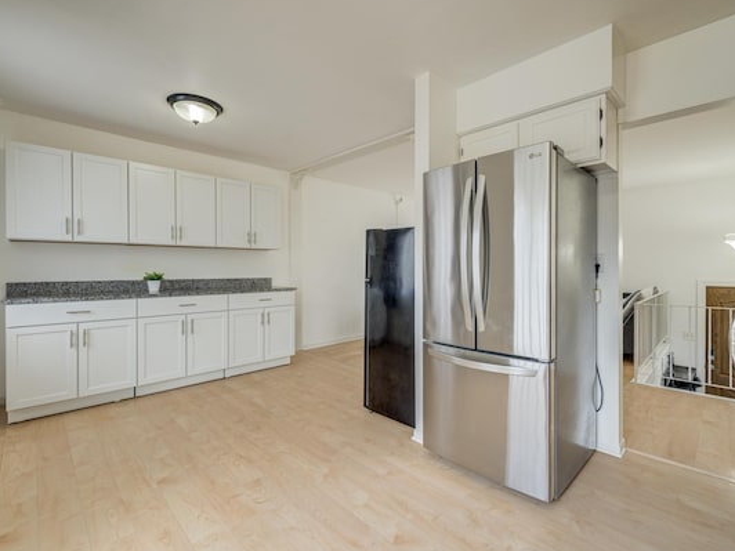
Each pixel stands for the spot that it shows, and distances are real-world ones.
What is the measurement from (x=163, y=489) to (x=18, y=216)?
2739 mm

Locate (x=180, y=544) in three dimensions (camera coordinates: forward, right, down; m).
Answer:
(1.60, -0.84, 1.22)

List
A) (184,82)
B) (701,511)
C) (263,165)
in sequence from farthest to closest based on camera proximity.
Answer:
(263,165), (184,82), (701,511)

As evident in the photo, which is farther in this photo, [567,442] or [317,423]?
[317,423]

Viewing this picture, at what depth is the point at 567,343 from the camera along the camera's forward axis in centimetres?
184

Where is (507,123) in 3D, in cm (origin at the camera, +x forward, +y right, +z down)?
(235, 100, -107)

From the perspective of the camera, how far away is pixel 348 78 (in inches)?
101

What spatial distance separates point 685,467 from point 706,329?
14.0 ft

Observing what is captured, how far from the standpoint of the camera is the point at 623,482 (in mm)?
1933

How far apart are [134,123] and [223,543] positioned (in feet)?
12.1

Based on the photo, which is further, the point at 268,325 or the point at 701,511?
the point at 268,325

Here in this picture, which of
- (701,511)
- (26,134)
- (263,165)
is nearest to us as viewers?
(701,511)

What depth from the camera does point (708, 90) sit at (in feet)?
5.96

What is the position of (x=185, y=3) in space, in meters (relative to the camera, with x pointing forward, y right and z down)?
(1.88, -0.96, -1.46)

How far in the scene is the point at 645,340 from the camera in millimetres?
4387

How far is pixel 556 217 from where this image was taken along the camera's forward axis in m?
1.70

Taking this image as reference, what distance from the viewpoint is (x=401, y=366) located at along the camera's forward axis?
2.82m

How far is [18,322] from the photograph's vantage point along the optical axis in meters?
2.88

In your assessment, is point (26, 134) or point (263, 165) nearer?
point (26, 134)

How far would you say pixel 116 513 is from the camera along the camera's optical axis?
6.02 feet

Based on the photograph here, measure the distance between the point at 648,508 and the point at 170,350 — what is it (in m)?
3.97

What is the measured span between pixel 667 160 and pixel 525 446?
4.57 m

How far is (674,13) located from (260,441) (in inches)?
145
